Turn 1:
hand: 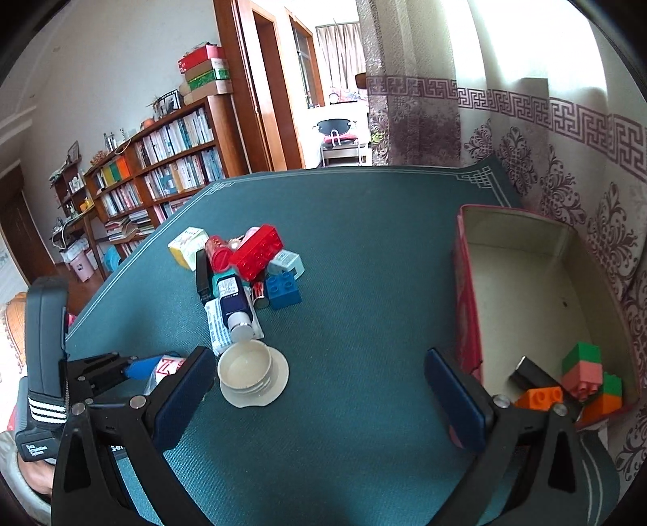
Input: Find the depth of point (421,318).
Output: 22.2 centimetres
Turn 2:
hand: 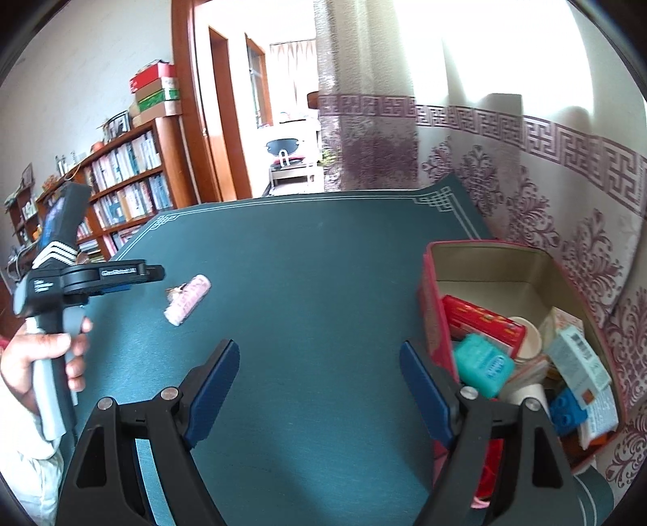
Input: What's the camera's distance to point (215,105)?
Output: 116.1 centimetres
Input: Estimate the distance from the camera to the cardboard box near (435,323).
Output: 18.7 centimetres
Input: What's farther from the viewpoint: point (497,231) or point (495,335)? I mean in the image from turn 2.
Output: point (497,231)
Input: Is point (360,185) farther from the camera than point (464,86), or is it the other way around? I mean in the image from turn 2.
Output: point (360,185)
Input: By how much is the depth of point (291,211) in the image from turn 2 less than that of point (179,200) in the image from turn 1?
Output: 96.3 centimetres
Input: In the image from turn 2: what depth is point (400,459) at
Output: 14.1 centimetres
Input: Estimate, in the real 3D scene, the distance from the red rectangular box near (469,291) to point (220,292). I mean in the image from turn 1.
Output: 22.8 centimetres
